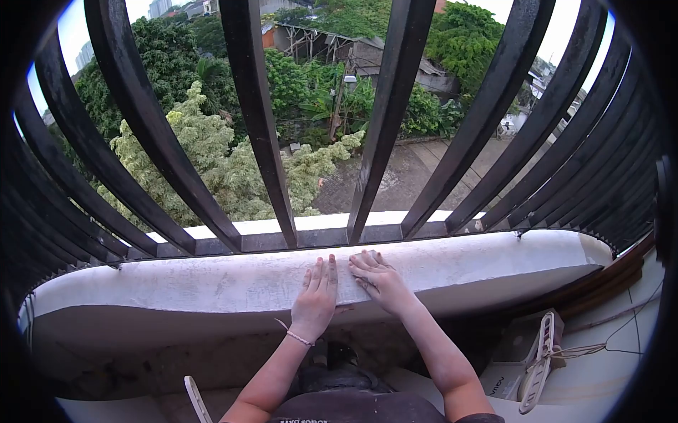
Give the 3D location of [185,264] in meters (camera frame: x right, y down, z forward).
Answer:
(-0.377, 0.130, 0.433)

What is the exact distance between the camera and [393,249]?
1.618 feet

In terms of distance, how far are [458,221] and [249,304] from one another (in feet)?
1.52

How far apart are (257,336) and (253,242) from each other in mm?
1812

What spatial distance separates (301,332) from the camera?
366mm

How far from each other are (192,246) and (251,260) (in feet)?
0.45

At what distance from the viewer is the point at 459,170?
24.2 centimetres

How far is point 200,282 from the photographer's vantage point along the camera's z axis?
410mm

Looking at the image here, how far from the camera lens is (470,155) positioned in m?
0.21

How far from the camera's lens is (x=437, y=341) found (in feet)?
1.04

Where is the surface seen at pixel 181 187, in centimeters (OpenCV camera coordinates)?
(-17.8, -2.8, 20.0)

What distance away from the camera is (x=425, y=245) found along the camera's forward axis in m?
0.51

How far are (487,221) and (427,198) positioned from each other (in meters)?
0.26

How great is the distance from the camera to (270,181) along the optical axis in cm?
22.1

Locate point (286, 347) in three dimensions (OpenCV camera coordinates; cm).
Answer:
(-9.9, 25.7, 34.9)

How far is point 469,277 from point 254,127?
1.816ft

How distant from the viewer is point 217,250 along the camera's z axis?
0.39m
